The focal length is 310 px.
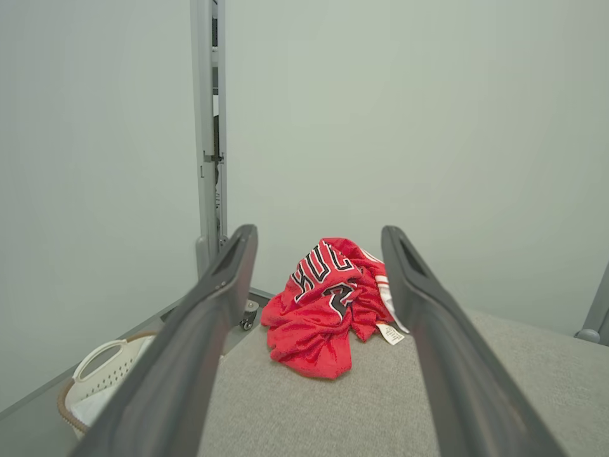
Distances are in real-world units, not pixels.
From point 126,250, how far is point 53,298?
17.0 cm

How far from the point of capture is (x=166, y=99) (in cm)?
72.9

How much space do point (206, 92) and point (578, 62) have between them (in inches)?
32.59

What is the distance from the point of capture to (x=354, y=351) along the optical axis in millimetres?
374

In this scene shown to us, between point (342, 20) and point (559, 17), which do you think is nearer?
point (559, 17)

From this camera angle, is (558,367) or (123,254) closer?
(558,367)

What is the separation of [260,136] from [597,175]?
760 mm

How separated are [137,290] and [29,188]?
344 mm

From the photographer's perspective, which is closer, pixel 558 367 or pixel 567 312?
pixel 558 367

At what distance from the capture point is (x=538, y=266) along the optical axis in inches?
25.62

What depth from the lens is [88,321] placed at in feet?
2.216

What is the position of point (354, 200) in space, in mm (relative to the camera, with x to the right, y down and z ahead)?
(131, -72, 790)

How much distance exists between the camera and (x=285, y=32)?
738 mm

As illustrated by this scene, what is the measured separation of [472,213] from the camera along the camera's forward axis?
679 millimetres

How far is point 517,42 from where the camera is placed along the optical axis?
0.555 m

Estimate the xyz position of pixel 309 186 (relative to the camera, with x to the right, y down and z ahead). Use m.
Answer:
(0.016, -0.114, 0.833)

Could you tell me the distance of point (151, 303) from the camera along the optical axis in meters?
0.827
